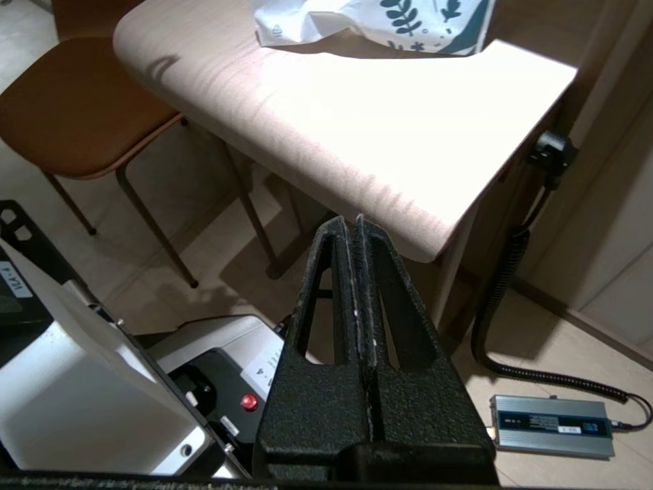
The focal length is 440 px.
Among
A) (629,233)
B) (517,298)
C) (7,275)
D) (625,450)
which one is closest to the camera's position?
(7,275)

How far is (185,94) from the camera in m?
0.470

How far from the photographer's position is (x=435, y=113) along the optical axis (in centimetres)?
38.5

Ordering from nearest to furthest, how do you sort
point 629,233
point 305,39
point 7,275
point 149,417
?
point 7,275 → point 149,417 → point 305,39 → point 629,233

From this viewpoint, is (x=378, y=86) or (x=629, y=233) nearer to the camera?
(x=378, y=86)

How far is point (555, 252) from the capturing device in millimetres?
931

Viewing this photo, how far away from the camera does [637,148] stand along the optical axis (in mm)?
635

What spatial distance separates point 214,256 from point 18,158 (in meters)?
0.951

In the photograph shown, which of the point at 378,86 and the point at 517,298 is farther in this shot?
the point at 517,298

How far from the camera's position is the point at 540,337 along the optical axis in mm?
1080

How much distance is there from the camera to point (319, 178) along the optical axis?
1.318 ft

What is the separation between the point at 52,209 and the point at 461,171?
1.532 m

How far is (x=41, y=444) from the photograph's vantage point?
0.943 feet

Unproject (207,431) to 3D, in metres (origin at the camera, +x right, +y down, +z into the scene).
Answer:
(-0.129, 0.200, 0.466)

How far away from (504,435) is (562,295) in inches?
13.72

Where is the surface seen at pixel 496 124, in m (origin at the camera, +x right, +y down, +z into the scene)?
(0.143, -0.102, 0.373)

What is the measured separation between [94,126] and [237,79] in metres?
0.596

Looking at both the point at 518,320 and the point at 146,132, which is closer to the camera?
the point at 146,132

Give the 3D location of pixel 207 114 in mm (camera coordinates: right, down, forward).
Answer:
(-129, -141, 469)

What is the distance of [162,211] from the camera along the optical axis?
1.409 metres

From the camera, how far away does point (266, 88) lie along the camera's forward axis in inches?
16.77

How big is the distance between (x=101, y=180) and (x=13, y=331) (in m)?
1.415

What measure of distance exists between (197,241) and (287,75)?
987 millimetres
